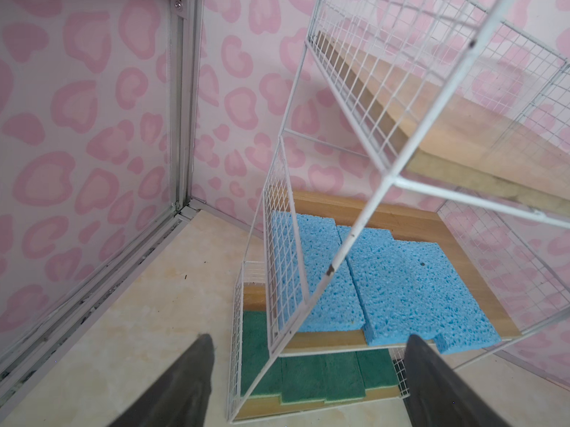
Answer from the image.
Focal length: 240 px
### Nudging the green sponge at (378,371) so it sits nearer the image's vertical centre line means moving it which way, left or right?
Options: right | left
left

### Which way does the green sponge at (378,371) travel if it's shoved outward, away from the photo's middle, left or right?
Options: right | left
right

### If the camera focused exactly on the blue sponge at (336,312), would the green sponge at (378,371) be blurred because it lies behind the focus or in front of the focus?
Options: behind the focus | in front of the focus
behind the focus

